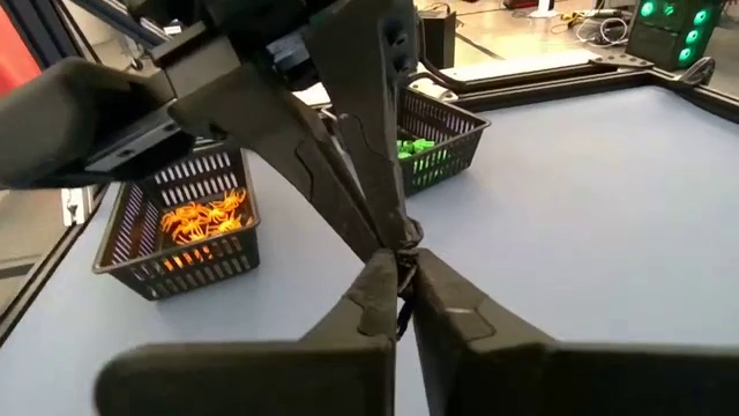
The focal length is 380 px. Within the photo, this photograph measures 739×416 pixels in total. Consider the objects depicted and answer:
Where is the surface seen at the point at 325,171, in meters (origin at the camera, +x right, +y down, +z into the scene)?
(-0.013, -0.010, 0.115)

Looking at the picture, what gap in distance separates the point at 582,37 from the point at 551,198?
384.7cm

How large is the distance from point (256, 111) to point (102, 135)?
49 millimetres

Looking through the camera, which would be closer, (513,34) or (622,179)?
(622,179)

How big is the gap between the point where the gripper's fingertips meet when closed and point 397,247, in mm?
11

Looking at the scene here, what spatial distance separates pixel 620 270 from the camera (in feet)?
0.890

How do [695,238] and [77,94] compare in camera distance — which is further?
[695,238]

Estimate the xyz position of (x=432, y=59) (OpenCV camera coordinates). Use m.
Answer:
(0.402, -0.919, 2.364)

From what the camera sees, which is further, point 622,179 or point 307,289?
point 622,179

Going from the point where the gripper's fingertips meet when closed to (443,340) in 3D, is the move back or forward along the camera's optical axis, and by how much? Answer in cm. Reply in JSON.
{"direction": "back", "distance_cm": 3.6}

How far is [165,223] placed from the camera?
354 millimetres

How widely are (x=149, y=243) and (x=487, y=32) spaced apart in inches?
161.58

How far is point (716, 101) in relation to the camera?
1.421 ft

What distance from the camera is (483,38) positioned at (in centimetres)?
364.7

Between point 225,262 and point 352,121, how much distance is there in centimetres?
21.4

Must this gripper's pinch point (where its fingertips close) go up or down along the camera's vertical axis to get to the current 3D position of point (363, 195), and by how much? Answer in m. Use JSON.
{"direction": "up", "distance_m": 0.022}

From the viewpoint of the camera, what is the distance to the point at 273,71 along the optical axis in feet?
0.371

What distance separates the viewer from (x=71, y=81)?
99mm

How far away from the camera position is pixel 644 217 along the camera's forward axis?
1.024 ft

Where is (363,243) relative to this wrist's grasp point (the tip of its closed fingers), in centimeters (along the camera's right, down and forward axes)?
(-1.2, -0.6, 1.2)

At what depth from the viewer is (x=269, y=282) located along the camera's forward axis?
29.7 cm

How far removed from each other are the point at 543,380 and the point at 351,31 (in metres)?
0.094

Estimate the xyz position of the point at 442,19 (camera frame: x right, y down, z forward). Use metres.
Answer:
(0.438, -1.098, 2.206)

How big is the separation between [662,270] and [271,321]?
0.925ft

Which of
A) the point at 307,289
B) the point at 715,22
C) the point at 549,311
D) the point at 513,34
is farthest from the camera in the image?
the point at 513,34

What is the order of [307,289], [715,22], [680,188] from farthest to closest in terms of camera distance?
[715,22], [680,188], [307,289]

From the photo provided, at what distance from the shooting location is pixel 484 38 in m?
3.647
